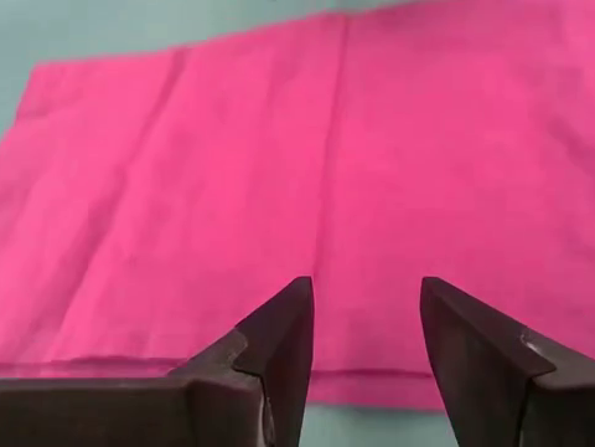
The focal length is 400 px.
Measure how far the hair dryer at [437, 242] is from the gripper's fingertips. No hair dryer visible
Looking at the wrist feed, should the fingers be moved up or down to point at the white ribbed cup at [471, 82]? Not in view
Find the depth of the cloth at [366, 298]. Roughly 15.1 cm
